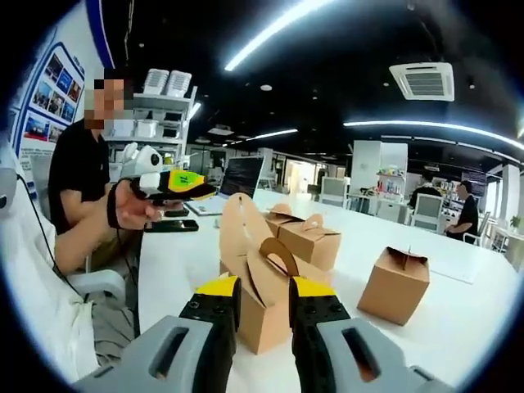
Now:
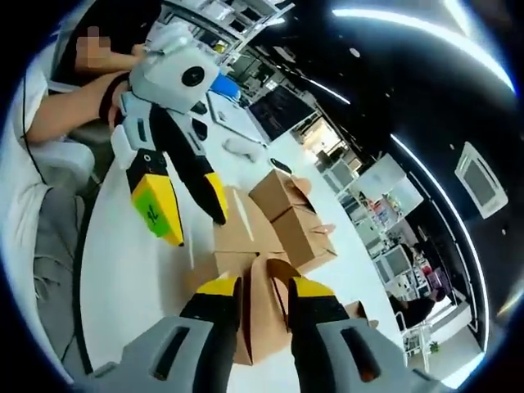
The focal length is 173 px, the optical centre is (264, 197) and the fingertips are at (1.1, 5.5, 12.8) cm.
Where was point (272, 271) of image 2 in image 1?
[267, 249]
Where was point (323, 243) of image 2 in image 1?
[318, 231]
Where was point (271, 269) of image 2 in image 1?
[266, 248]
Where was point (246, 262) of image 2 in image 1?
[247, 259]
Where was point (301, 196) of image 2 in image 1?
[285, 217]
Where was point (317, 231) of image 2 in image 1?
[309, 228]
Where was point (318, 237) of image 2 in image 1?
[313, 231]
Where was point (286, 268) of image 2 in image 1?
[282, 248]
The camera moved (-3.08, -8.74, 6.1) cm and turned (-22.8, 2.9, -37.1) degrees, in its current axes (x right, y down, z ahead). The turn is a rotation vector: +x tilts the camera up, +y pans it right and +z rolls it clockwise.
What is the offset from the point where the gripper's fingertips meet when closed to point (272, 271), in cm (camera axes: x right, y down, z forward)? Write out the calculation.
In image 1: (267, 249)
Lens distortion: small
Without the rotation = (267, 249) rotated by (22.8, -2.9, 37.1) degrees = (249, 172)
Parallax in y = 172 - 271 = -99 px
Pixels from centre = 172 - 197 = -25 px
Depth = (focal length * move down - pixels from centre * move ahead) / parallax = (173 * (-8.74) - (-25) * 6.1) / (-99) = (-1512.02 - (-152.5)) / (-99) = -1359.52 / (-99) = 13.7 cm
Right of the camera: about 0.7 cm
Down from the camera: about 6.3 cm
Offset = (right, down, depth) - fingertips = (0.7, 6.3, 13.7) - (1.1, 5.5, 12.8) = (-0.4, 0.8, 0.9) cm
Would the fingertips close on that exact spot? maybe
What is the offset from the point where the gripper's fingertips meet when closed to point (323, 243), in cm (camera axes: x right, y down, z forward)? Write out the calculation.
In image 1: (318, 231)
Lens distortion: small
Without the rotation = (318, 231) rotated by (22.8, -2.9, 37.1) degrees = (299, 188)
Parallax in y = 188 - 243 = -55 px
Pixels from centre = 188 - 197 = -9 px
Depth = (focal length * move down - pixels from centre * move ahead) / parallax = (173 * (-8.74) - (-9) * 6.1) / (-55) = (-1512.02 - (-54.9)) / (-55) = -1457.12 / (-55) = 26.5 cm
Right of the camera: about 9.7 cm
Down from the camera: about 7.6 cm
Offset = (right, down, depth) - fingertips = (9.7, 7.6, 26.5) - (1.1, 5.5, 12.8) = (8.6, 2.1, 13.7) cm
Would the fingertips close on that exact spot? no
